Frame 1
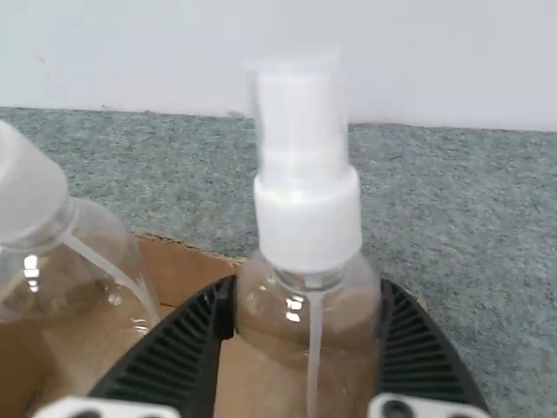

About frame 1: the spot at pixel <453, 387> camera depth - 8.3 centimeters
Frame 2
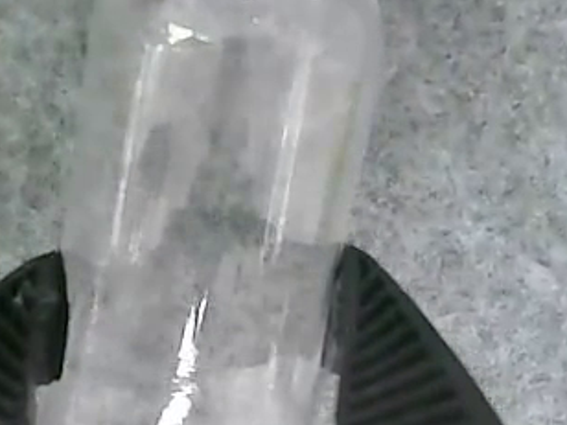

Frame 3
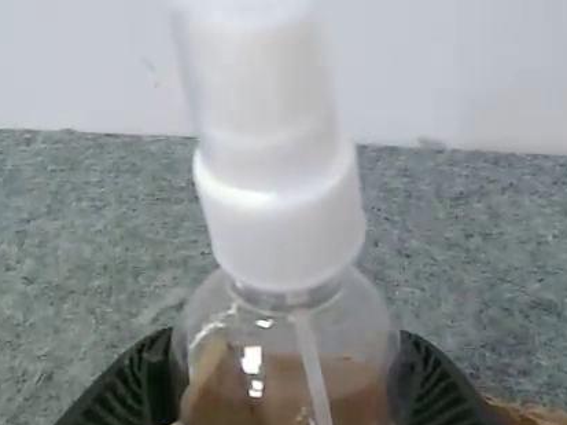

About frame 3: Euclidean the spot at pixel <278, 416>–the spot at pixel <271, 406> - 0.2 centimeters
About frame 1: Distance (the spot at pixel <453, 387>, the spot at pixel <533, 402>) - 21.0 centimeters
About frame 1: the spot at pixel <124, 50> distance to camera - 34.1 centimeters
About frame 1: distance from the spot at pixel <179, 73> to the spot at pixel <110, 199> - 12.8 centimeters
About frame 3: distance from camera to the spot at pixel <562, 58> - 29.0 centimeters
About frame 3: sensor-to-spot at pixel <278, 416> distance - 11.7 centimeters
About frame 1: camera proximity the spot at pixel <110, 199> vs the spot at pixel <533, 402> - The spot at pixel <533, 402>
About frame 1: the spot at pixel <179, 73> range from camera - 35.5 centimeters
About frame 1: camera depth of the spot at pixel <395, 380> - 8.3 centimeters
